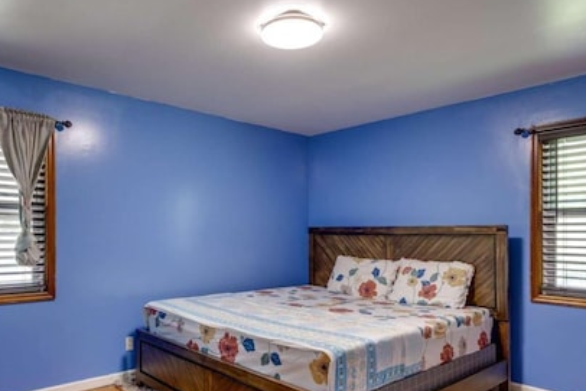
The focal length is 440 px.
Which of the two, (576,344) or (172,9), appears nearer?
(172,9)

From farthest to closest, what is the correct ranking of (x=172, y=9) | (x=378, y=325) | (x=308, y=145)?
(x=308, y=145) → (x=378, y=325) → (x=172, y=9)

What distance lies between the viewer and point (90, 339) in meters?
3.23

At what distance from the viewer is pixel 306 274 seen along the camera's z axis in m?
5.11

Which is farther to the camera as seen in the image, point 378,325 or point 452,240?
point 452,240

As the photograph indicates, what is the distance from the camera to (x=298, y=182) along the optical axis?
16.9 feet

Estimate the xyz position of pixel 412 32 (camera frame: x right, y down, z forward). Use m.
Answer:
(0.66, -0.92, 2.65)

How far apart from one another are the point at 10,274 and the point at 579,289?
4.13m

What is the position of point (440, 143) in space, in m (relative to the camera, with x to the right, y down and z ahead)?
(1.30, -0.45, 4.17)

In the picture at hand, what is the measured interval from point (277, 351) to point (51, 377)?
6.14ft

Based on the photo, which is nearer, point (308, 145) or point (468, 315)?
point (468, 315)

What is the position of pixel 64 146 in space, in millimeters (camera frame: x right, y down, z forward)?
(-1735, -369, 3178)

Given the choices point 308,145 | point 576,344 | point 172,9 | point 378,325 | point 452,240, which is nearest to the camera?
point 172,9

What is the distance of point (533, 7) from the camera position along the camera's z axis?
2414 mm

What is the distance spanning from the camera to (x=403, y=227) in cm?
425

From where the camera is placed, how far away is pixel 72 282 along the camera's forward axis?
3.16 meters

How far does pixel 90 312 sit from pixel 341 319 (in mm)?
1924

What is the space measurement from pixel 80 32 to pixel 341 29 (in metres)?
1.48

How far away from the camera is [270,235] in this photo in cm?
475

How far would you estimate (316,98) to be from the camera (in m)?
3.87

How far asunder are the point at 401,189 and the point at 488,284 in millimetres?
1174

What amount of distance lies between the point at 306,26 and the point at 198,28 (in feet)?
2.00

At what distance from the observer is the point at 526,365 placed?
356 centimetres
